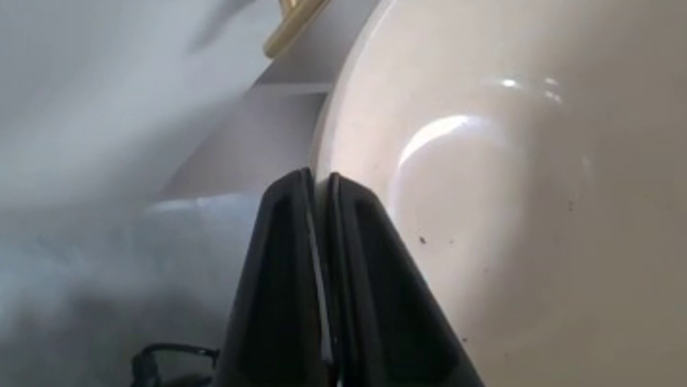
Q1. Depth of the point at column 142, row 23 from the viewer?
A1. around 319 mm

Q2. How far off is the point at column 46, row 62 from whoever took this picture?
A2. around 324 mm

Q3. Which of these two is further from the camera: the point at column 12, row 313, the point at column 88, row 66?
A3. the point at column 12, row 313

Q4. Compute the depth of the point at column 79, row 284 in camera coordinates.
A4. around 768 mm

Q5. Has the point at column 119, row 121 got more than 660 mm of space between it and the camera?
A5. no

